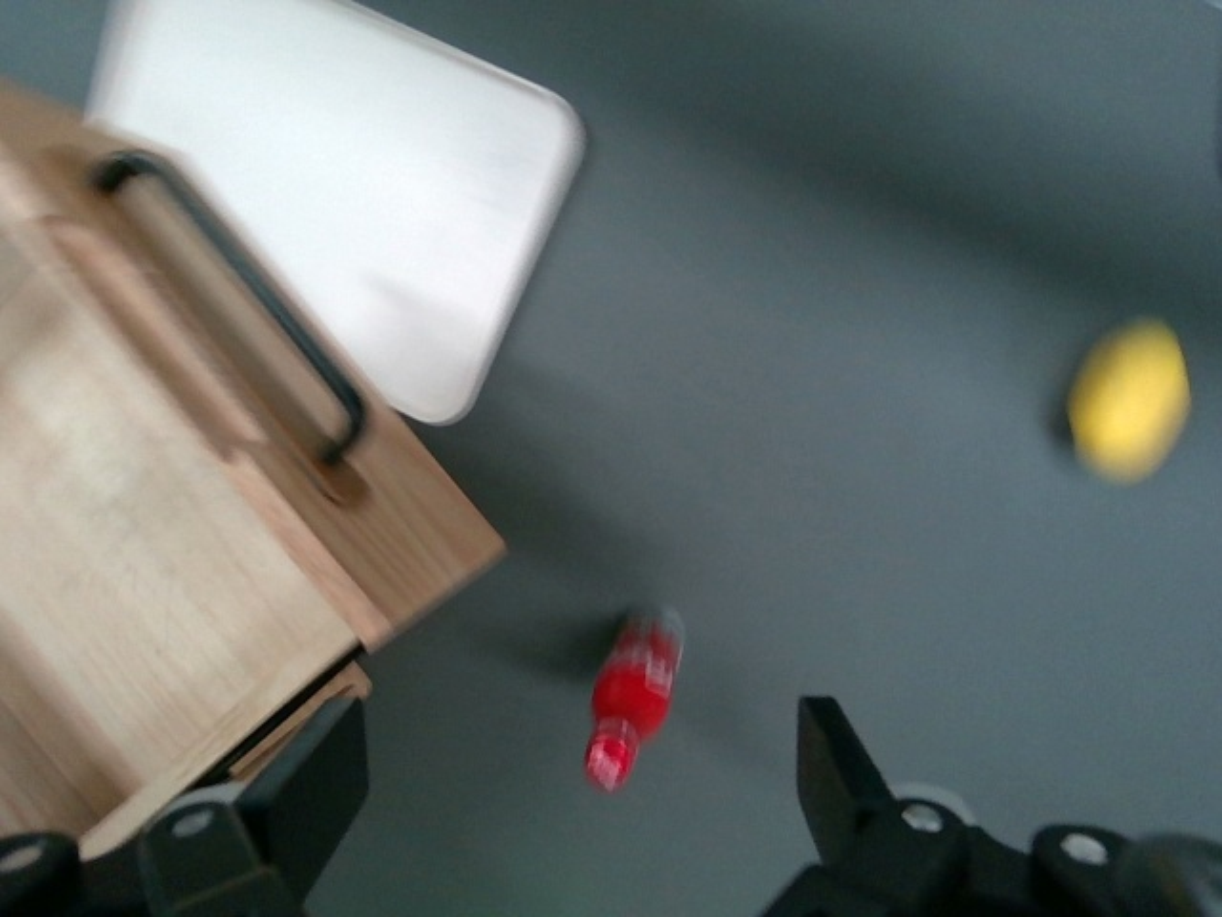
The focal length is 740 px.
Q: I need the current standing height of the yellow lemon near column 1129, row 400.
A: about 2.2 inches
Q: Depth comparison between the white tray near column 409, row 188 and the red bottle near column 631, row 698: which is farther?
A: the white tray
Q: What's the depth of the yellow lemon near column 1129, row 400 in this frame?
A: about 18.5 inches
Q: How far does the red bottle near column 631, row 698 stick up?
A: about 7.1 inches
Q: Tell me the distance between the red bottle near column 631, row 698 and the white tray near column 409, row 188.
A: about 16.4 inches
